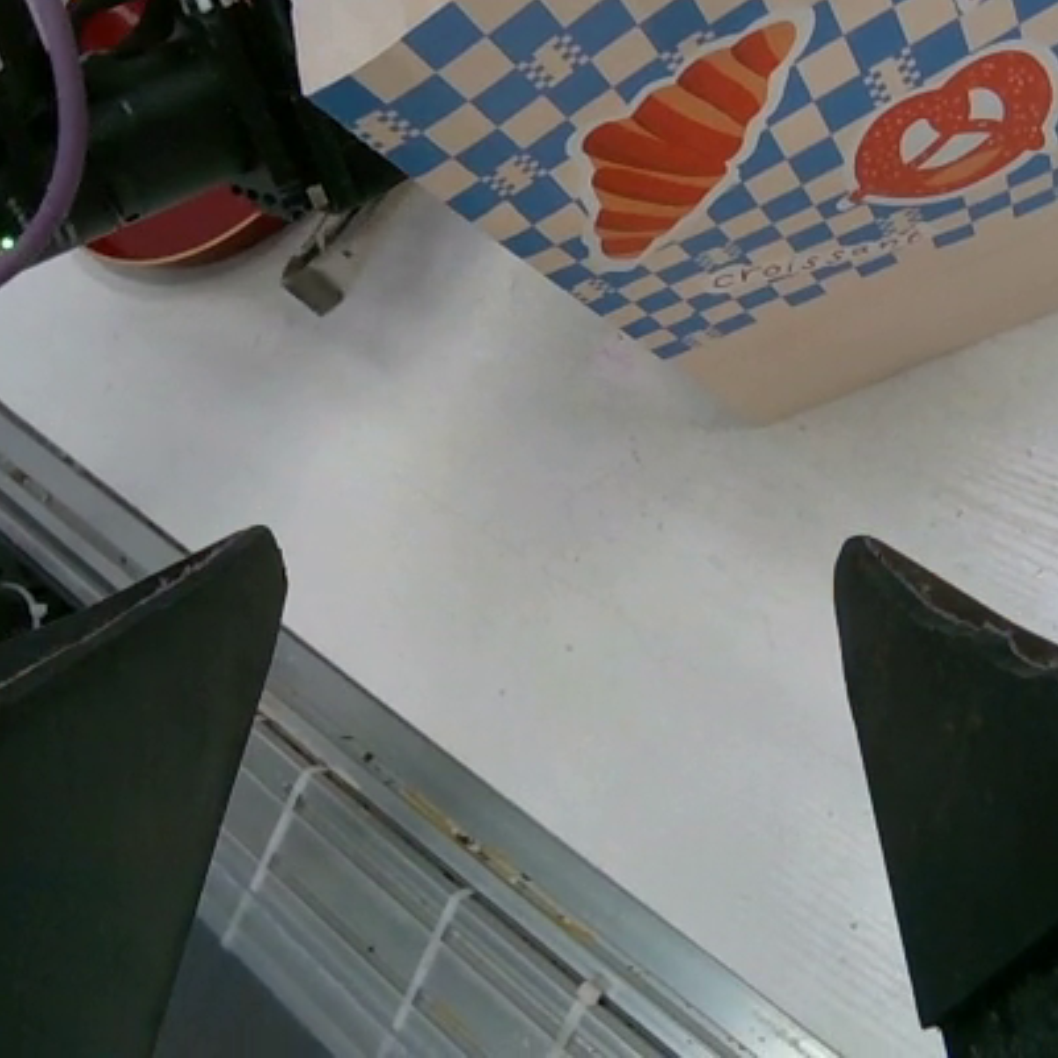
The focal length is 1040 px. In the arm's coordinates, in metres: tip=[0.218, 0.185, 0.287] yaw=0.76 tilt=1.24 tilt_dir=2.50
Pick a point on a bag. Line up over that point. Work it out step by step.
Bag: pixel (829, 83)
Spot straight below the gripper: (906, 686)
Gap right in the image ≈ 0.030 m (as if seen from straight overhead; perspective puts the point's pixel left of the landing spot)
Gap up in the image ≈ 0.117 m
Image right, in the arm's axes = (cos(yaw), sin(yaw)) = (cos(0.76), sin(0.76)) = (0.725, 0.689)
Image up, in the arm's axes = (-sin(yaw), cos(yaw)) = (-0.689, 0.725)
Move = gap right · image right + gap up · image up = 0.030 · (0.725, 0.689) + 0.117 · (-0.689, 0.725) = (-0.059, 0.105) m
Target = tip + move = (0.218, 0.185) + (-0.059, 0.105) = (0.159, 0.290) m
Length of the move = √((-0.059)² + 0.105²) = 0.120 m
Lined up to begin with (within 0.02 m)? 0.120 ≥ 0.02, so no
